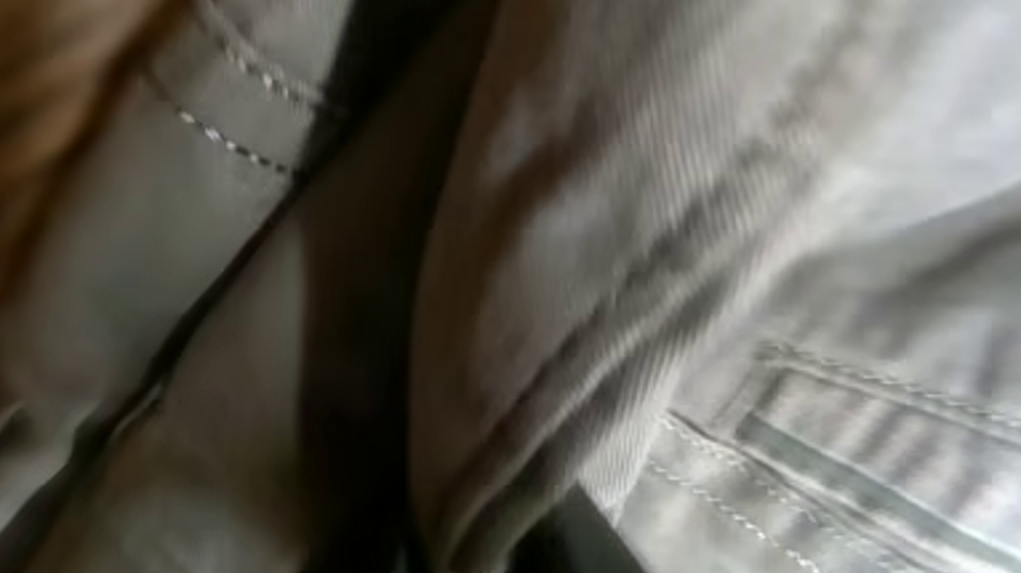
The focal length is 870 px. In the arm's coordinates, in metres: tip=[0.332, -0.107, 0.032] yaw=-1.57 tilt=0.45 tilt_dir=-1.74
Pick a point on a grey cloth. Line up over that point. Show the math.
Grey cloth: at (857, 278)
Going straight down, the gripper lands at: (396, 371)
Error right in the image ≈ 0.082 m
Error up in the image ≈ -0.009 m (as if seen from straight overhead; perspective puts the point's pixel above the landing spot)
Image right, in the arm's axes = (cos(yaw), sin(yaw)) = (cos(-1.57), sin(-1.57)) = (0.001, -1.000)
Image up, in the arm's axes = (-sin(yaw), cos(yaw)) = (1.000, 0.001)
Move = error right × image right + error up × image up = 0.082 × (0.001, -1.000) + (-0.009) × (1.000, 0.001) = (-0.009, -0.082) m
Target = tip + move = (0.332, -0.107) + (-0.009, -0.082) = (0.323, -0.189) m
Length of the move = √((-0.009)² + (-0.082)²) = 0.082 m
Lined up already (within 0.02 m)? 0.082 ≥ 0.02, so no
